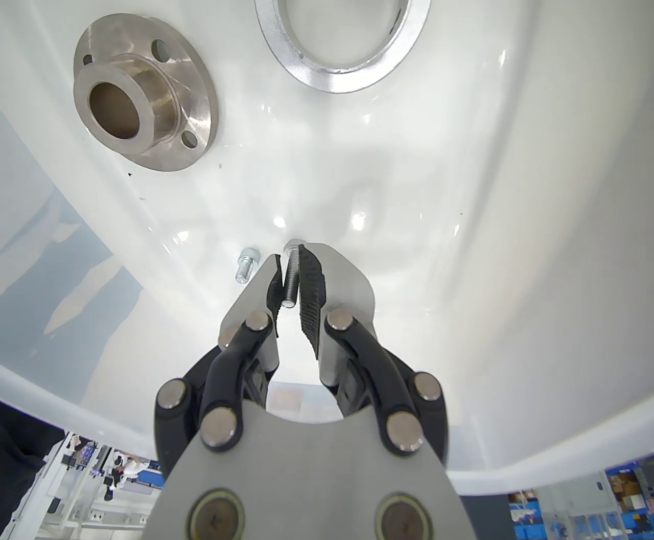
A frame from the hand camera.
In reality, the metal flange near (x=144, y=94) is 55 millimeters wide.
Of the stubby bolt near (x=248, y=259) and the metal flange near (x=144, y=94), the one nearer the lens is the metal flange.
